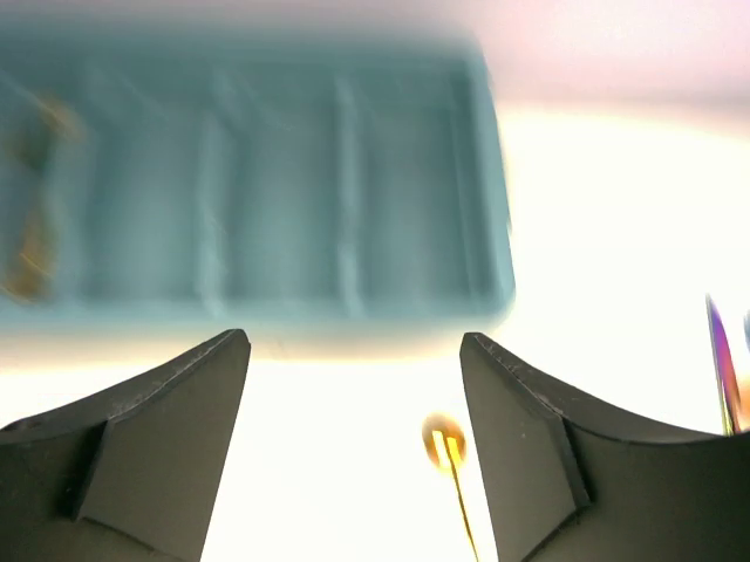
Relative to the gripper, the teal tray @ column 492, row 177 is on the right.
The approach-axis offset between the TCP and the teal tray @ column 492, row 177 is 26 cm.
